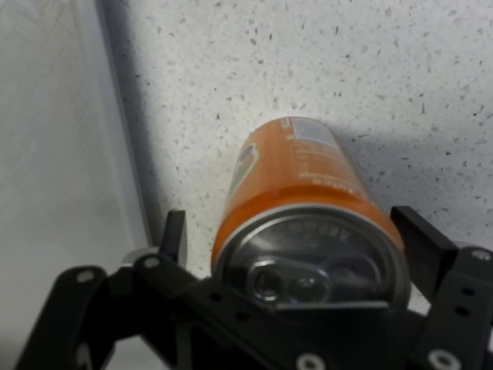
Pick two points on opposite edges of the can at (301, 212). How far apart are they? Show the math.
Real size: about 4.6 cm
Edge pixels: (223, 214), (382, 211)
Size in the image = sqrt((382 - 223)^2 + (214 - 211)^2) = 159 px
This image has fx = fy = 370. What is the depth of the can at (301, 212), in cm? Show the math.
Depth = focal length * real size / size in the image = 370 * 4.6 / 159 = 10.7 cm
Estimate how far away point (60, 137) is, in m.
0.209
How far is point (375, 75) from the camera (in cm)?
17.8
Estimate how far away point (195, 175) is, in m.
0.209
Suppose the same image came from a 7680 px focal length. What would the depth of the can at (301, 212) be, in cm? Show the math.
Depth = focal length * real size / size in the image = 7680 * 4.6 / 159 = 222.2 cm
